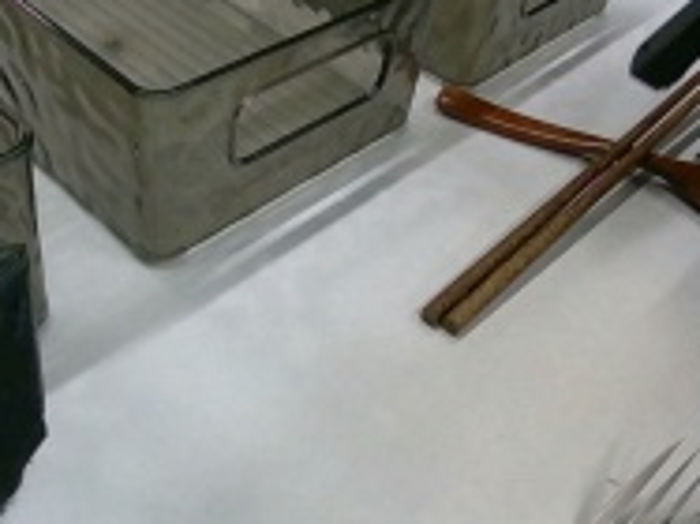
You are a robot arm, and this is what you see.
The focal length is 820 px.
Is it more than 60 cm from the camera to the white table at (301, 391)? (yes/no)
No.
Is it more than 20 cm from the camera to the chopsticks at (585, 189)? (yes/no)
Yes.
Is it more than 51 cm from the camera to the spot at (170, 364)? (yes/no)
No.
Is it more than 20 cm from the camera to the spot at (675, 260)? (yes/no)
Yes.
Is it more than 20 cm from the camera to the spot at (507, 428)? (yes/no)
Yes.
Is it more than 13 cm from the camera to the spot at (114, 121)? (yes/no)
Yes.
